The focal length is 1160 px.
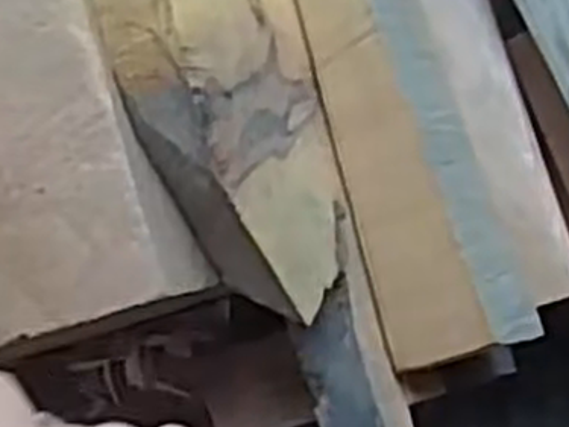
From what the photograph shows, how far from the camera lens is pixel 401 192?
1.732ft

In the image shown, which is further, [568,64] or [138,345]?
[138,345]

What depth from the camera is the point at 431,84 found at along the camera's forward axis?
1.818 ft

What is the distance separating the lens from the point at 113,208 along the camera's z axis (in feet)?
1.60

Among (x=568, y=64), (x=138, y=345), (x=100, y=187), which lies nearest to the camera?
(x=100, y=187)

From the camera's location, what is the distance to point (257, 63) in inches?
20.56

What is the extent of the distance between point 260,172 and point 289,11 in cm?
9.6

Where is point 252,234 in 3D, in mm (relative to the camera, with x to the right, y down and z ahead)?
(-13, 9, 482)

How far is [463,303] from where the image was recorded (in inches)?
20.00

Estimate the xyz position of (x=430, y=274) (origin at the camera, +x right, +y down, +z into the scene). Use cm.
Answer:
(6.5, 2.7, 52.0)

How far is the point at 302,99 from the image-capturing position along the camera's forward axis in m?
0.54

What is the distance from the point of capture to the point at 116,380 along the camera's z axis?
63.6 centimetres

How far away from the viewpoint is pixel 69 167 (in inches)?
19.24

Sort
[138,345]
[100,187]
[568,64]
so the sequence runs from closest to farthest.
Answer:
[100,187] → [568,64] → [138,345]

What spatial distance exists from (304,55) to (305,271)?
0.11m

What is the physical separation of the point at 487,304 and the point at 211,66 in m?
0.16

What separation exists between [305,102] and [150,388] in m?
0.19

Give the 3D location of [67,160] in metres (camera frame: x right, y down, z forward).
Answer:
(-0.090, -0.022, 0.489)

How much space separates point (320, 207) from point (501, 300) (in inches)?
3.59

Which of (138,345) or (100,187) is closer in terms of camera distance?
(100,187)

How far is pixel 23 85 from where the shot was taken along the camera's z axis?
0.49m

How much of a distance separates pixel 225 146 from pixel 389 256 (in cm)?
9.9
